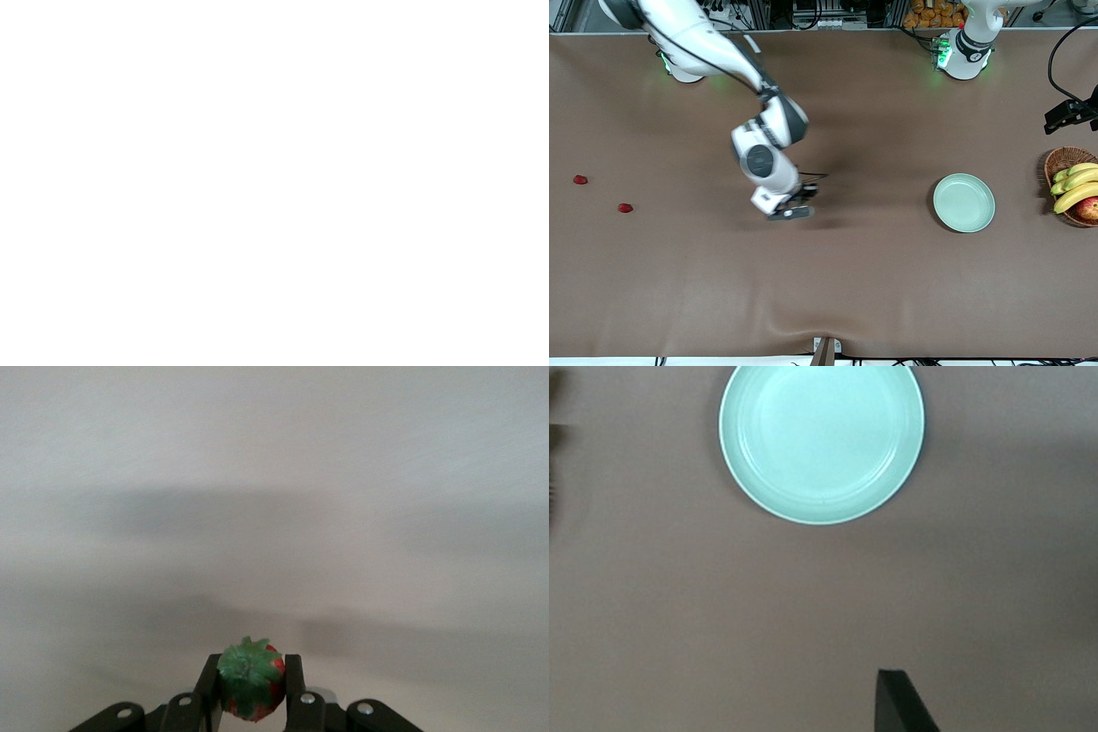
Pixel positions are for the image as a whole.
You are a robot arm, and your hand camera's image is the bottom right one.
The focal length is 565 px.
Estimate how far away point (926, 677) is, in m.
0.623
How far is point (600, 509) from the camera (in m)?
0.603
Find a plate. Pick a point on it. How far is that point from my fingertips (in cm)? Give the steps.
Where the fingertips would meet: pixel (711, 701), depth: about 16.4 cm
Plate: pixel (822, 421), depth: about 56.6 cm
Forward = object depth - fingertip depth = 56.6 - 16.4 = 40.2 cm
Right of the fingertips: about 8.7 cm
Down from the fingertips: about -12.9 cm
Total distance = sqrt(forward^2 + right^2 + down^2) = sqrt(40.2^2 + 8.7^2 + (-12.9)^2) = 43.1 cm
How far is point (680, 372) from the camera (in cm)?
56.7
